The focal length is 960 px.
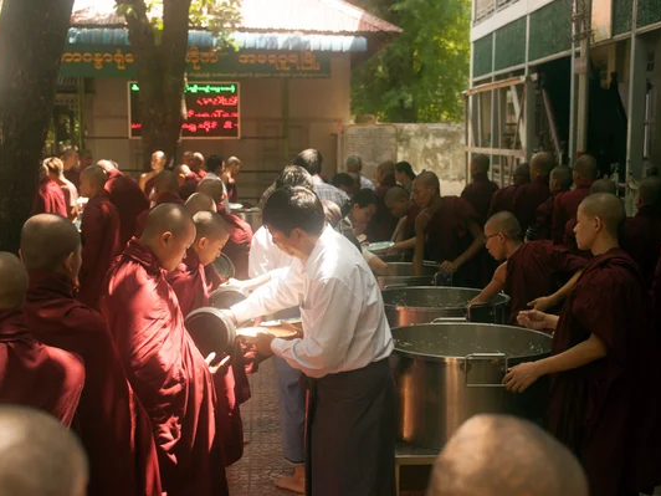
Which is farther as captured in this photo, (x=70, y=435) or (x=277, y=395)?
(x=277, y=395)

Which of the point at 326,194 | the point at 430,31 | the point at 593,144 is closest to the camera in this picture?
the point at 326,194

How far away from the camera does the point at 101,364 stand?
3459mm

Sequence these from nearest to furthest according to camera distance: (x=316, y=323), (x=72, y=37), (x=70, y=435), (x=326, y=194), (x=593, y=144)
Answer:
(x=70, y=435)
(x=316, y=323)
(x=326, y=194)
(x=593, y=144)
(x=72, y=37)

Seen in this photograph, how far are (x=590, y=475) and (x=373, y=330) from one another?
3.89ft

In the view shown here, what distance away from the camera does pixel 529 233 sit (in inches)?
343

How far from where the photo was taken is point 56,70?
4.53 metres

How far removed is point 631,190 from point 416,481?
181 inches

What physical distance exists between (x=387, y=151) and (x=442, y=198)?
1003cm

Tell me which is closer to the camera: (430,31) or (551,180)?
(551,180)

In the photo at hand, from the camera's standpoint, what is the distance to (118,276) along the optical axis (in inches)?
171

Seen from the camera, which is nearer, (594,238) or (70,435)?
(70,435)

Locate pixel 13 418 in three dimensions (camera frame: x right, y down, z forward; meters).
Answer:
(-0.57, 0.31, 1.73)

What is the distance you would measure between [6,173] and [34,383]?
5.74 ft

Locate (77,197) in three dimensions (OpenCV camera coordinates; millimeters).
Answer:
(-3305, -666, 12584)

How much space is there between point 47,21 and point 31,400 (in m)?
2.11

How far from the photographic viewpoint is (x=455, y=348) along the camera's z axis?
17.6ft

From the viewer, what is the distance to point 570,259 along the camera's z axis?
5843mm

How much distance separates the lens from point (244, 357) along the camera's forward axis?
5040mm

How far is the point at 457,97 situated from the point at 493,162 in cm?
1792

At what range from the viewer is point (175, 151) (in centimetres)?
1181

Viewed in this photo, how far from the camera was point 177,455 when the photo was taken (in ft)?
14.3

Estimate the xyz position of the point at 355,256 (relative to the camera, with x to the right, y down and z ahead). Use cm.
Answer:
(11, 4, 420)
